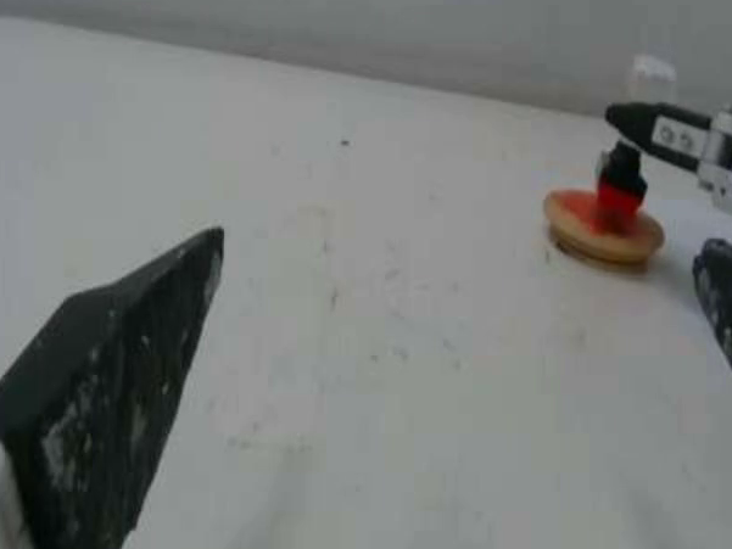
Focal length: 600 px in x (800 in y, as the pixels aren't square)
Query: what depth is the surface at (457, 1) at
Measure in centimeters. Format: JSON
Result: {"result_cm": 62.0}
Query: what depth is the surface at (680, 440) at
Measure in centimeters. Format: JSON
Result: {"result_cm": 23.4}
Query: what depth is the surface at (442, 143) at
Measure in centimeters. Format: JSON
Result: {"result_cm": 50.6}
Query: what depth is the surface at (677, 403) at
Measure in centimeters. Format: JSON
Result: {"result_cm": 25.2}
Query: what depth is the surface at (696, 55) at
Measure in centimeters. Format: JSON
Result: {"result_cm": 58.8}
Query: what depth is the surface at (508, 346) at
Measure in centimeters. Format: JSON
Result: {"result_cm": 27.6}
